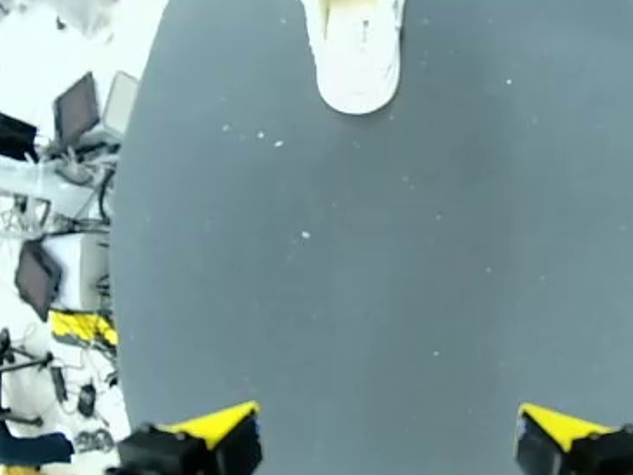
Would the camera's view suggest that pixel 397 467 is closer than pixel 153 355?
Yes

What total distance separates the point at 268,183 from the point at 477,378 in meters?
0.27

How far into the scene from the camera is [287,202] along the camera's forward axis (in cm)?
34.8

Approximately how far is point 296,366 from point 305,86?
0.28 metres

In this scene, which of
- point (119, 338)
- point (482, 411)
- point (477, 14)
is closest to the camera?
point (482, 411)

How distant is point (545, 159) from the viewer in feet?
0.99

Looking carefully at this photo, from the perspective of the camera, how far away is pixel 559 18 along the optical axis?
31.1 centimetres

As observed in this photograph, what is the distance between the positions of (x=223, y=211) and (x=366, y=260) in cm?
15.1

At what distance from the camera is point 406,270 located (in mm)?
318

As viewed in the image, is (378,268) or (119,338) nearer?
(378,268)

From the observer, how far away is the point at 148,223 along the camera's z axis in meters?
0.38

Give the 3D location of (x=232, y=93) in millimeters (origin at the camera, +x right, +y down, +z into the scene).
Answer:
(-98, -159, 377)

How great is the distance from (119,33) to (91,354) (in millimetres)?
1515

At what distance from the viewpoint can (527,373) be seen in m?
0.28

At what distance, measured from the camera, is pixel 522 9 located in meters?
0.32

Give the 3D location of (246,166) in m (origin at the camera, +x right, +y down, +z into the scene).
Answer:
(-0.072, -0.072, 0.361)

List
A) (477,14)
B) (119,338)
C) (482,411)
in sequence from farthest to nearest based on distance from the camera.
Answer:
(119,338)
(477,14)
(482,411)

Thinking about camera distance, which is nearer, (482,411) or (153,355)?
(482,411)

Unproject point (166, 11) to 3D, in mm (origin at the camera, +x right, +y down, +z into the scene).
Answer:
(-233, -328, 425)

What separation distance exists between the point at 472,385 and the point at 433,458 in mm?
85

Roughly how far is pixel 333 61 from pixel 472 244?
21.3 centimetres

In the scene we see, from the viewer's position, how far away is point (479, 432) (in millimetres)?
287

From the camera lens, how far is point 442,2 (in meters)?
0.34
